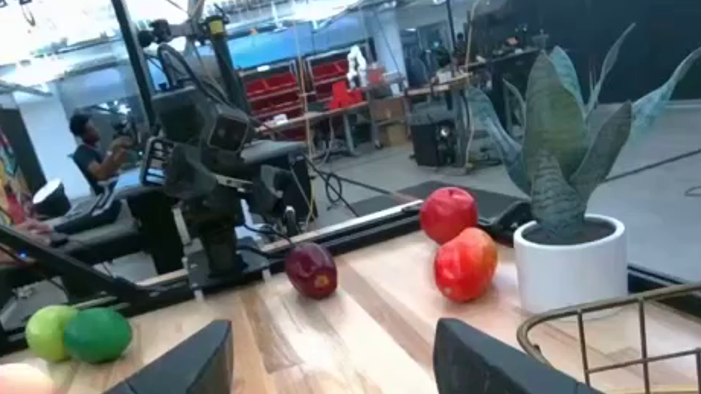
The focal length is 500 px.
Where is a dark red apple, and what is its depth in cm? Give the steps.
Location: (308, 263)
Edges: (292, 249), (333, 290)
Apparent size = sqrt((333 - 292)^2 + (290 - 249)^2) = 58 px
Real size ≈ 7.6 cm
Depth = focal length * real size / apparent size = 500 * 7.6 / 58 = 65.5 cm
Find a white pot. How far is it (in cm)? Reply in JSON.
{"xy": [573, 274], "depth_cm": 44.1}
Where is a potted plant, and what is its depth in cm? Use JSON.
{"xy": [569, 245], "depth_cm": 43.6}
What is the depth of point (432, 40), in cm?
489.9
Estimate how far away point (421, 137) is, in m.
5.005
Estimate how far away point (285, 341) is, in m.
0.540
